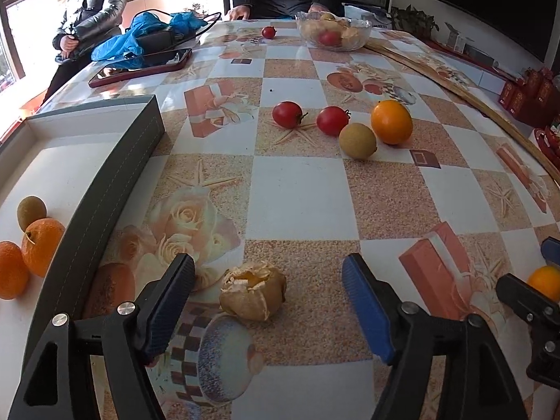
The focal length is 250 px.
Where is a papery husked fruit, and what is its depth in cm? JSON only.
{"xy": [254, 293], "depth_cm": 8.8}
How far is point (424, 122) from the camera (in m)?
0.209
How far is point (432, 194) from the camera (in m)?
0.151
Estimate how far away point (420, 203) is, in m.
0.147
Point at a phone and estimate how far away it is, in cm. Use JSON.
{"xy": [140, 67], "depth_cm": 29.6}
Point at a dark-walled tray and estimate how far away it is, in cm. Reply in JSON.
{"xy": [127, 168], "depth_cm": 14.5}
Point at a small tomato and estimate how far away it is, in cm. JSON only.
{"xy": [269, 33], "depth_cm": 35.6}
